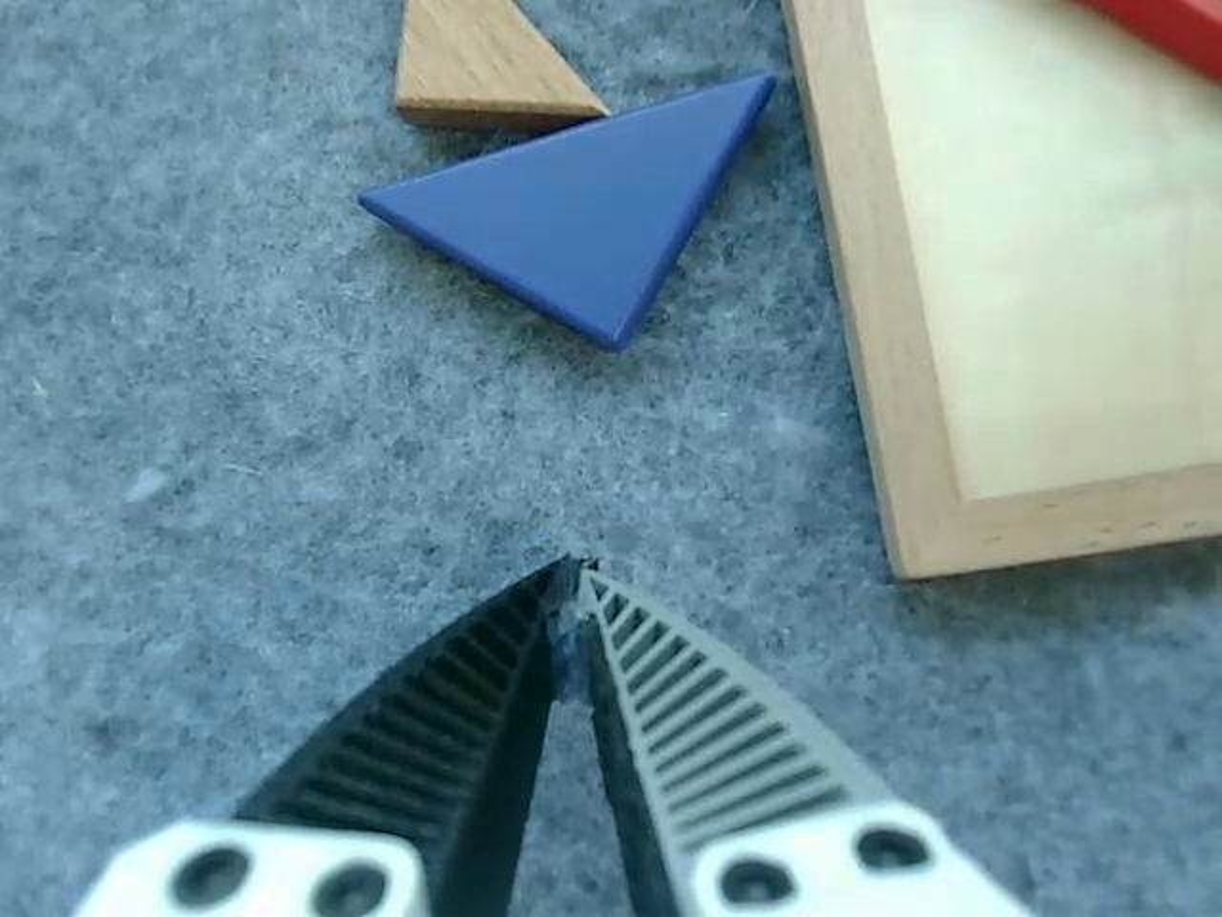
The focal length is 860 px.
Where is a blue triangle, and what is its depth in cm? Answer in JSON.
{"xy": [583, 213], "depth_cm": 12.7}
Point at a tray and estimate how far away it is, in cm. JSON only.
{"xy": [898, 383], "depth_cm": 12.3}
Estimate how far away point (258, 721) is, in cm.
13.7
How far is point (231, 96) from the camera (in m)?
0.144
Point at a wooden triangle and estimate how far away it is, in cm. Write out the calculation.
Location: (480, 58)
Opposite edges: (397, 62), (572, 67)
Size in the image = √((572 - 397)² + (67 - 62)²) = 175 px
Real size ≈ 2.7 cm
Distance = focal length · real size / size in the image = 860 · 2.7 / 175 = 13.3 cm
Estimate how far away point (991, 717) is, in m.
0.125
